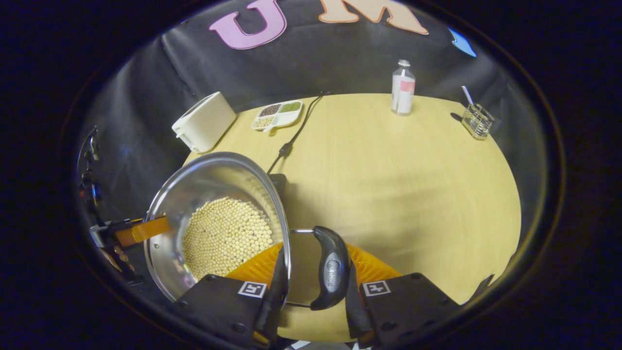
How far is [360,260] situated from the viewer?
0.10m

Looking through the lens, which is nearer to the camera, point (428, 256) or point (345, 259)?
point (345, 259)

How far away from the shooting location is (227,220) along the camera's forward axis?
0.20 m

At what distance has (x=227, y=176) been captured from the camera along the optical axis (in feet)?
0.64

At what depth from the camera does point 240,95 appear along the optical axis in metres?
0.51

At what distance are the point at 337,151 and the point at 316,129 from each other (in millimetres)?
105

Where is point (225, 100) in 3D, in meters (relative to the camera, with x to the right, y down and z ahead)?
(-0.313, -0.321, 0.431)

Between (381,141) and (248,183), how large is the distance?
0.951 feet

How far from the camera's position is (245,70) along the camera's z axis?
0.40 metres

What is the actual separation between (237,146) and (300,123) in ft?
0.64

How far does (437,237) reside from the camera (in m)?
0.18

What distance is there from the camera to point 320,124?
1.282ft

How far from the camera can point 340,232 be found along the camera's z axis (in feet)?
0.75

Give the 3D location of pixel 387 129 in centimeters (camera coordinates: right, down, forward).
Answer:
(18.8, -14.2, 33.9)

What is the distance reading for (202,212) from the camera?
8.38 inches

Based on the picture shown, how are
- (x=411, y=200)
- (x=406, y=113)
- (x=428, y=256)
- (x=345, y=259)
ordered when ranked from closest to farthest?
(x=345, y=259), (x=428, y=256), (x=411, y=200), (x=406, y=113)

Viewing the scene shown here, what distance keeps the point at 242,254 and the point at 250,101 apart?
638 millimetres

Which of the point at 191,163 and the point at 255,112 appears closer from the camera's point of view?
the point at 191,163

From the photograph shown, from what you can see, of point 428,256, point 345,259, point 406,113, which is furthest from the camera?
point 406,113

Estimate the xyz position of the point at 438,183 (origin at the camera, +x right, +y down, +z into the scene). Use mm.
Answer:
(248, 8, 234)

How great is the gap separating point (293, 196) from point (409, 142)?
295mm

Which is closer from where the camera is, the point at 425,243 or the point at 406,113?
the point at 425,243

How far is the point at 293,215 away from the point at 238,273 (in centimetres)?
18.6
